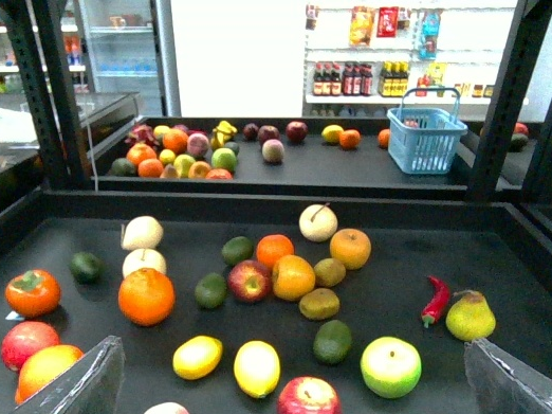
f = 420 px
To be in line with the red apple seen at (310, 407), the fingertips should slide 6 cm to the right.
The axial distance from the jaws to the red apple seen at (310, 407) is 28 cm.
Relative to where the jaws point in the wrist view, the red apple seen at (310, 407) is 34 cm down.
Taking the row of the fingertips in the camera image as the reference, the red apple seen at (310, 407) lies below it.
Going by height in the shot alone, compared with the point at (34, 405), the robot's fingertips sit higher.
